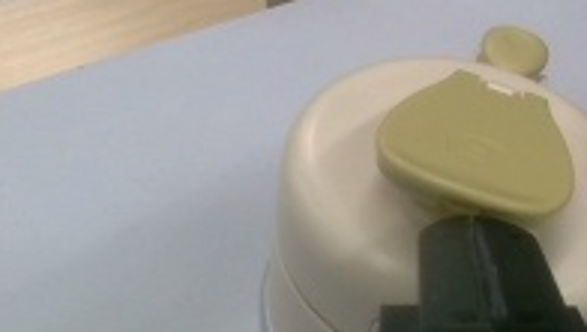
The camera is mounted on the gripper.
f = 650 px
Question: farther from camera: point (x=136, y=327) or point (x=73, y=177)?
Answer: point (x=73, y=177)

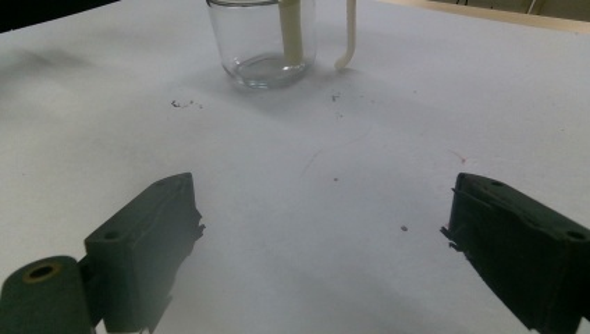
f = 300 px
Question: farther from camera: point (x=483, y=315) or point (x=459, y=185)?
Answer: point (x=483, y=315)

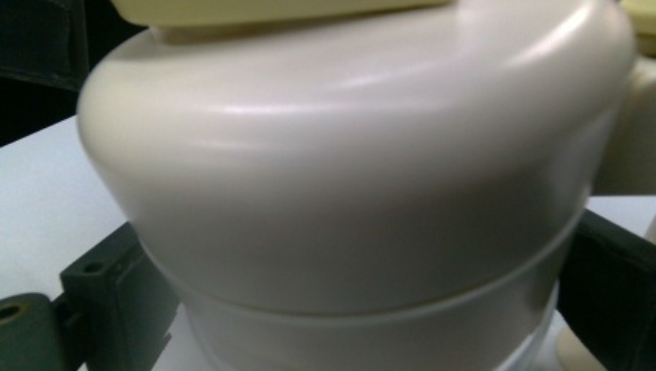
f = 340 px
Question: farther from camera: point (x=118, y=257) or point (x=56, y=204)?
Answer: point (x=56, y=204)

